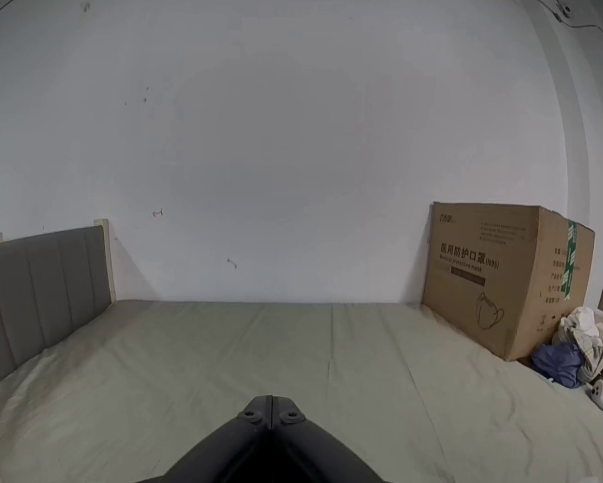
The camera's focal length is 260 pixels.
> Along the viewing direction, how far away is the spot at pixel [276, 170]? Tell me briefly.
In camera coordinates, the spot at pixel [276, 170] has a depth of 109 centimeters.
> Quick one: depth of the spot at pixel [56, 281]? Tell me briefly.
The distance from the camera to the spot at pixel [56, 281] is 61 centimeters.
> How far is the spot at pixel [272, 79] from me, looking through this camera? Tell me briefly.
In this image, the depth of the spot at pixel [272, 79] is roughly 104 centimeters.
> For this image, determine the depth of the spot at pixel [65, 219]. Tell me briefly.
The camera is separated from the spot at pixel [65, 219] by 96 centimeters.
